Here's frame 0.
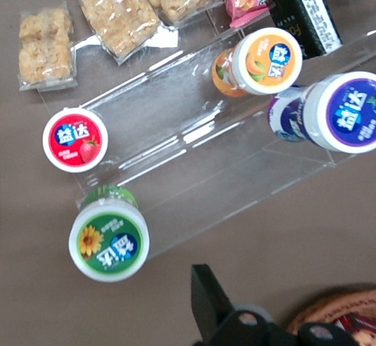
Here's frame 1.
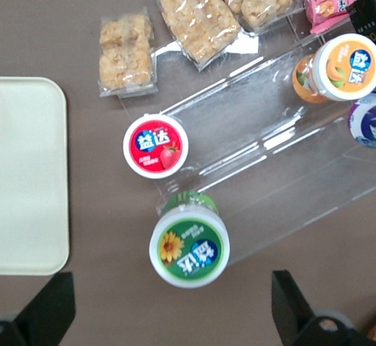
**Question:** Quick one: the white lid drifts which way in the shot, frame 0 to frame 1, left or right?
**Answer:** right

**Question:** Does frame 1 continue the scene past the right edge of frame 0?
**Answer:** no

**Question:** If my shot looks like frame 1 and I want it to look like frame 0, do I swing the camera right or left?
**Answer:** right

